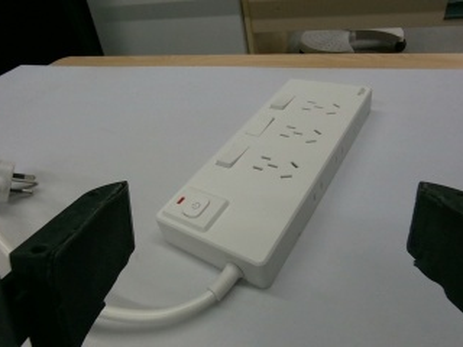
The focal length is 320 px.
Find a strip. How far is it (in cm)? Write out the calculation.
Pixel: (282, 155)
Endpoints: (228, 141), (322, 196)
Size in the image = √((322 − 228)² + (196 − 141)²) = 109 px
Real size ≈ 8.8 cm
Depth = focal length × real size ÷ size in the image = 320 × 8.8 ÷ 109 = 25.8 cm
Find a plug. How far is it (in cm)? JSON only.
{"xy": [7, 177], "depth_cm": 26.9}
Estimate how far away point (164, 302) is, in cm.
18.9
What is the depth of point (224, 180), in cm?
22.8
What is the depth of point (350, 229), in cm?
21.0
